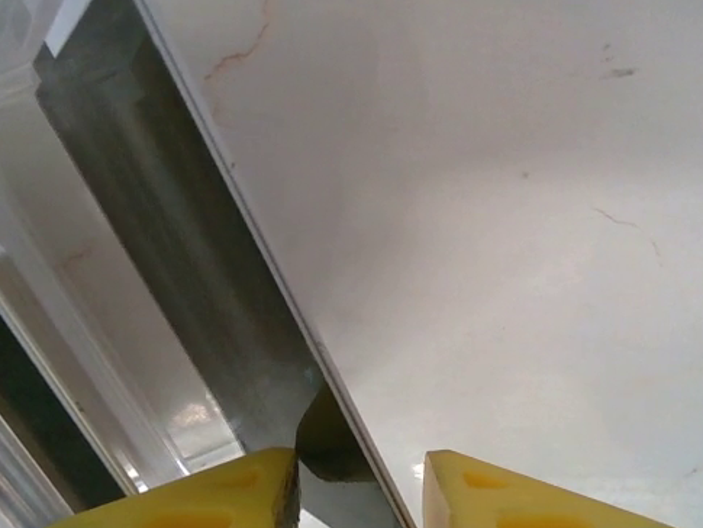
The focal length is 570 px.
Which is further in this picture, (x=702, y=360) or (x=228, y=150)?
(x=702, y=360)

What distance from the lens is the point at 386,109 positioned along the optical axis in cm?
12.9

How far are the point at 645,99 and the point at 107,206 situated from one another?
0.12 meters

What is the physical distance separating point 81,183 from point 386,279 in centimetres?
7.3

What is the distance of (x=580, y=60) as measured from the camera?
0.422 ft

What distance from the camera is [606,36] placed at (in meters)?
0.13

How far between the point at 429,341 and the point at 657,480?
8.6 cm

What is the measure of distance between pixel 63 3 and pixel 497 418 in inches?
5.61

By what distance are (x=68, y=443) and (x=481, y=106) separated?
12.5cm

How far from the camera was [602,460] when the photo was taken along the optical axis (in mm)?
163

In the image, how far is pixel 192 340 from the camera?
130mm

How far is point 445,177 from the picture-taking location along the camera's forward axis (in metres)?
0.14

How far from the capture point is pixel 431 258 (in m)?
0.14

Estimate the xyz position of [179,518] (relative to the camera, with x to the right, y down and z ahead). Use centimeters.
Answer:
(-2.2, 3.2, 7.0)

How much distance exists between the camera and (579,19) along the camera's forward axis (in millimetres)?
126

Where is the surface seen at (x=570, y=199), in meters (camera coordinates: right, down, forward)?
(0.053, -0.016, 0.139)

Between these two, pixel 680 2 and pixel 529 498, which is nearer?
pixel 529 498

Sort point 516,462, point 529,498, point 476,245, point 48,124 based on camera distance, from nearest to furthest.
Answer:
point 529,498
point 48,124
point 476,245
point 516,462

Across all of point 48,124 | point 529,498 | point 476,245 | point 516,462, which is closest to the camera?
point 529,498

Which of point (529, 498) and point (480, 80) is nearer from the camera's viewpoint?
point (529, 498)

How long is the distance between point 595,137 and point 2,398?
0.499ft

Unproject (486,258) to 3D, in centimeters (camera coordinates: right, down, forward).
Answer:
(3.4, -0.1, 14.2)

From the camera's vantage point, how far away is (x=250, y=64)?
0.12 m
